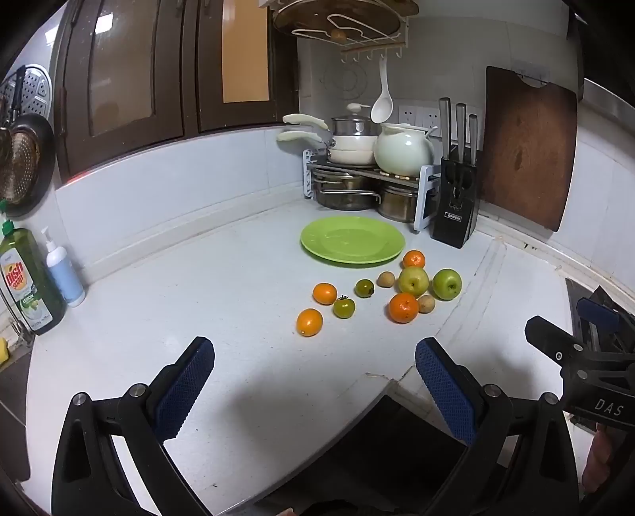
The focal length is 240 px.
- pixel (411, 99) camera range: 567 mm.
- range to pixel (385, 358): 272 mm.
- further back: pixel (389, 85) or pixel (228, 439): Pixel (389, 85).
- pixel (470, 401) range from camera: 58 mm.
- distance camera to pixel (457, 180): 428 mm.
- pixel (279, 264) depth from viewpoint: 456 mm.
